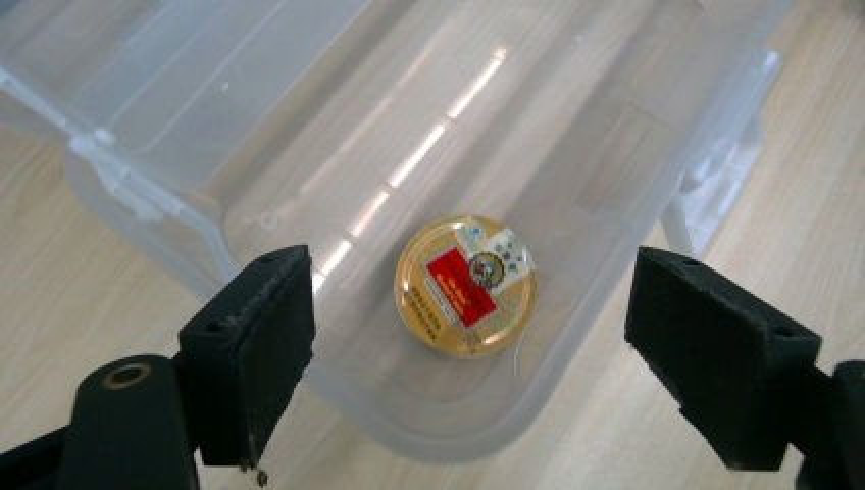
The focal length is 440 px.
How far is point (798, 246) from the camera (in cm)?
24.7
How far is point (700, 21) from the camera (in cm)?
28.7
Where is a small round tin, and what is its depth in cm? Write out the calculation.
Location: (466, 282)
Edges: (415, 235), (515, 334)
Span in pixels = sqrt((515 - 415)^2 + (334 - 235)^2) = 141 px
Physical span: about 6.8 cm
Distance = focal length * physical span / span in pixels = 440 * 6.8 / 141 = 21.2 cm
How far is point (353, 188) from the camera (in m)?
0.256
